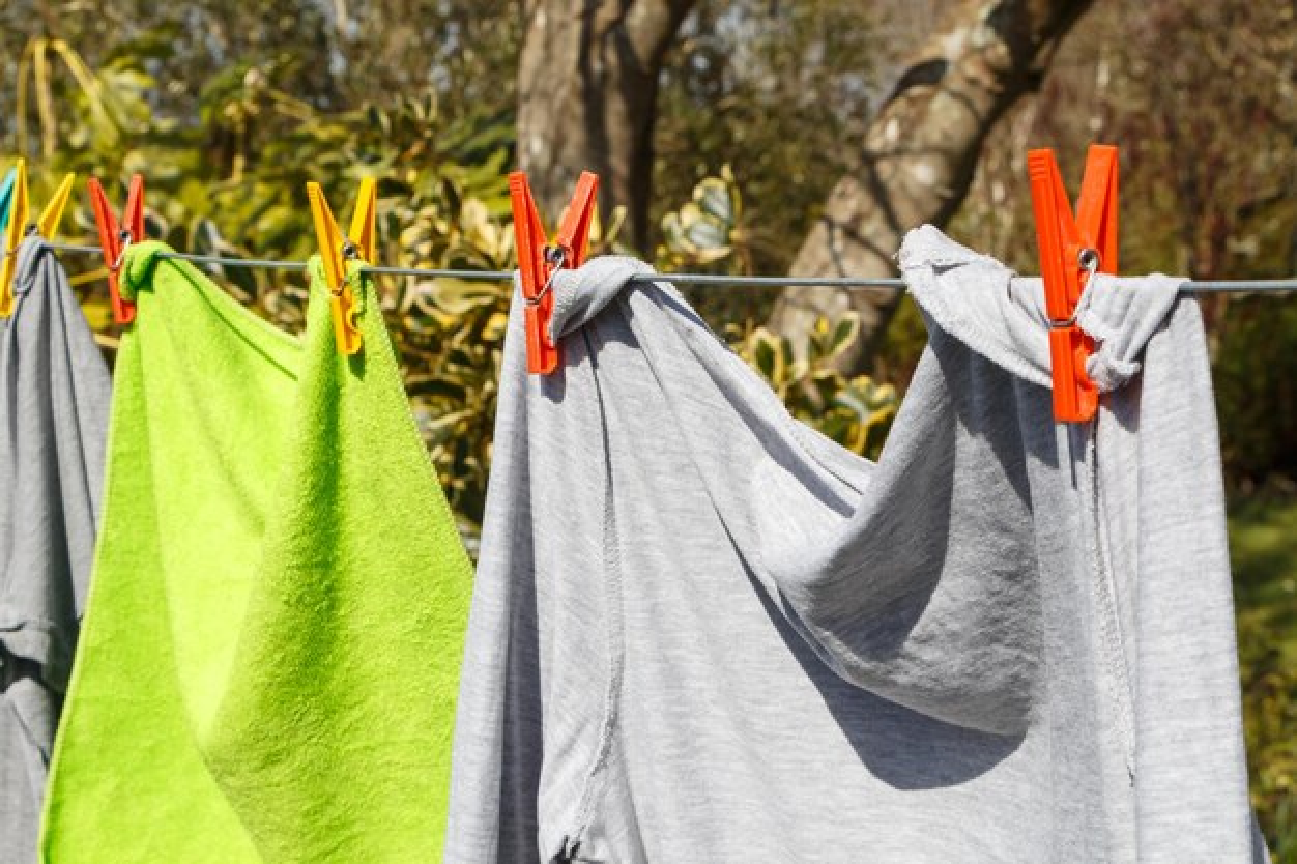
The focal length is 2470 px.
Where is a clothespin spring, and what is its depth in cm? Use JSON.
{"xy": [1082, 301], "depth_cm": 73.9}
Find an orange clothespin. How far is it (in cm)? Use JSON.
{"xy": [1074, 266], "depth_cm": 74.4}
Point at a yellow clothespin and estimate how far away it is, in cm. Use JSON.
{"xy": [342, 253], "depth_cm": 94.7}
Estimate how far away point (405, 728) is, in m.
0.958
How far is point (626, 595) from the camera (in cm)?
87.2
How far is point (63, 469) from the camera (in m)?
1.098
